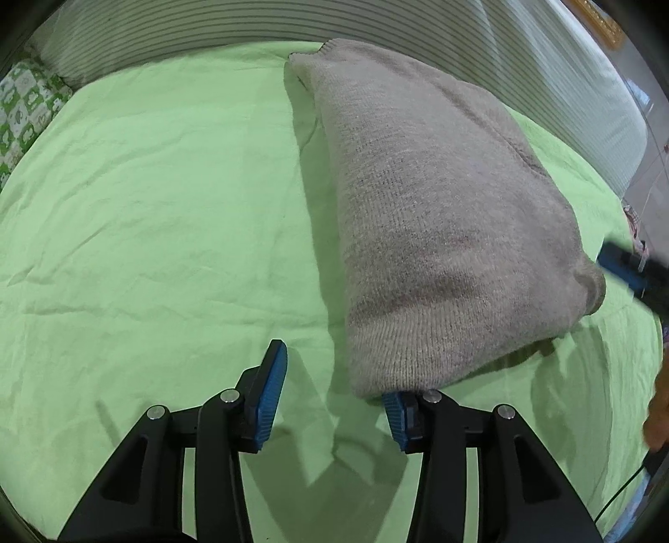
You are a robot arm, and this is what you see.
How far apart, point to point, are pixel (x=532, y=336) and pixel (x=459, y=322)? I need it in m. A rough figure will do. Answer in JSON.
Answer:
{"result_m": 0.06}
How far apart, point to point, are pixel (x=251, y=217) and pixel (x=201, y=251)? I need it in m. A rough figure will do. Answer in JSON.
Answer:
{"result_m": 0.03}
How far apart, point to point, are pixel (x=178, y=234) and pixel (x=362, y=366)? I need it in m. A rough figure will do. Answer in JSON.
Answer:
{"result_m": 0.12}
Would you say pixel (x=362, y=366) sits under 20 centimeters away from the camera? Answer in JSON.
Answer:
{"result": true}
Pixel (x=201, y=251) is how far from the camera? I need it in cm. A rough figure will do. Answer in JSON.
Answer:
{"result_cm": 13}
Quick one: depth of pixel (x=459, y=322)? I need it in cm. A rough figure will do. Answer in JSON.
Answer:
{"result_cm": 9}
